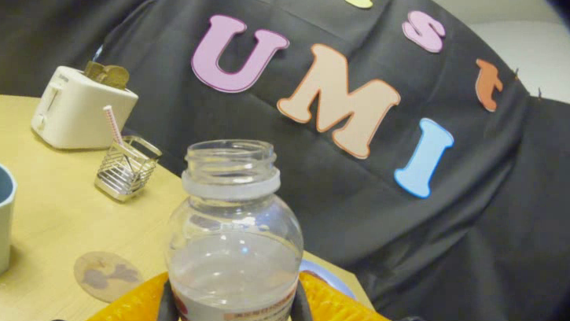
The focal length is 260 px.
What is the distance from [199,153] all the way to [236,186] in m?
0.021

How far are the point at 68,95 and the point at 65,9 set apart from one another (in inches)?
27.28

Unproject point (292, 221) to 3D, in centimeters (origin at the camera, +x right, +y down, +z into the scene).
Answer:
(0.4, 3.0, 11.0)

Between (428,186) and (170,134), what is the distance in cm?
90.3

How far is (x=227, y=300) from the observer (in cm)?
8.6

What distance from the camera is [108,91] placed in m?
0.413

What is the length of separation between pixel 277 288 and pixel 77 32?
1210mm

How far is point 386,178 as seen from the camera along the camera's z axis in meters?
0.780

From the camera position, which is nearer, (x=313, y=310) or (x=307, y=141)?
(x=313, y=310)

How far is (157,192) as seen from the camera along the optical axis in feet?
1.403

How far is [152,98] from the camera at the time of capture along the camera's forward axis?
0.822m

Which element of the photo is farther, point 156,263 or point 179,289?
point 156,263

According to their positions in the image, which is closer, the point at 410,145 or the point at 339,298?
the point at 339,298

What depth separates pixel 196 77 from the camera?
811mm

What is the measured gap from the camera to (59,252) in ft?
0.616

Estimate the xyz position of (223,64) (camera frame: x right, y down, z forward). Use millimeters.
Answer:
(-192, -374, 795)

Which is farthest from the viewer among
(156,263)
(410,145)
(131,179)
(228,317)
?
(410,145)

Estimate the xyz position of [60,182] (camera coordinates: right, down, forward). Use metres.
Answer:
(-0.351, 0.037, 0.295)

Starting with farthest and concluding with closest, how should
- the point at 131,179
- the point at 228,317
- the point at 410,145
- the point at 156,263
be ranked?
the point at 410,145, the point at 131,179, the point at 156,263, the point at 228,317

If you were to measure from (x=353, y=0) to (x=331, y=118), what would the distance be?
0.577 meters

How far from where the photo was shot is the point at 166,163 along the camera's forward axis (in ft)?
2.688

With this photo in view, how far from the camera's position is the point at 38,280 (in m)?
0.135

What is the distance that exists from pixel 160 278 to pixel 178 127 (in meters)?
0.780
